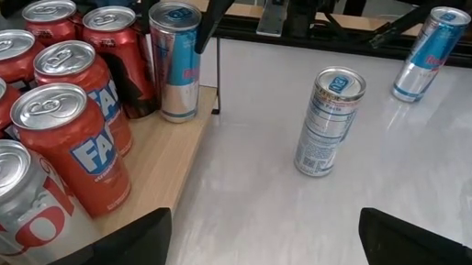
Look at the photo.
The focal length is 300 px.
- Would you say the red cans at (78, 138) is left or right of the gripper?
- Left
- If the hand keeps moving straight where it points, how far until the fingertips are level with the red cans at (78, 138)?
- 12 cm
